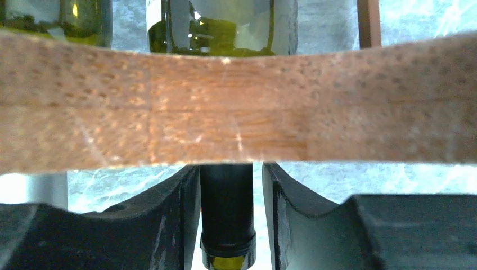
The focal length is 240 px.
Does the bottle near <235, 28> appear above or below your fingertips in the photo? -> above
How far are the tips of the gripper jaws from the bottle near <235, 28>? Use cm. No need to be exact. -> around 8 cm
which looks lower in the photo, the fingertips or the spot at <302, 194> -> the spot at <302, 194>
